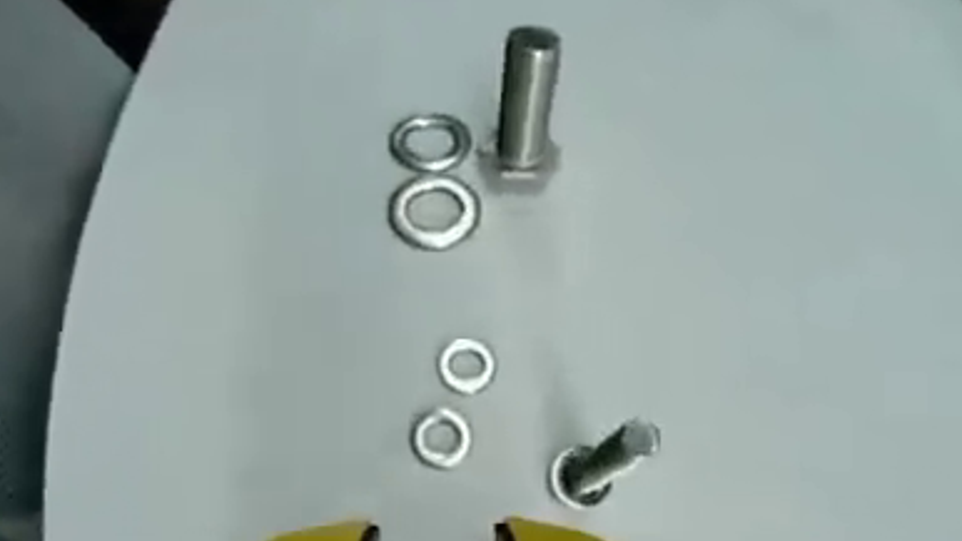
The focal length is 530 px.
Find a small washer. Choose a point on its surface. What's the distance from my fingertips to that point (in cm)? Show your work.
Where the fingertips would meet: at (461, 506), depth ≈ 12.8 cm
Small washer: at (444, 459), depth ≈ 15.8 cm
Ahead = object depth - fingertip depth = 15.8 - 12.8 = 3.0 cm
Right of the fingertips ≈ -0.3 cm
Down from the fingertips ≈ -0.3 cm
Distance = sqrt(ahead^2 + right^2 + down^2) = sqrt(3.0^2 + (-0.3)^2 + (-0.3)^2) = 3.0 cm
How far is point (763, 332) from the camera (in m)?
0.17
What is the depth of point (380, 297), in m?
0.19
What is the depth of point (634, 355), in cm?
17.2
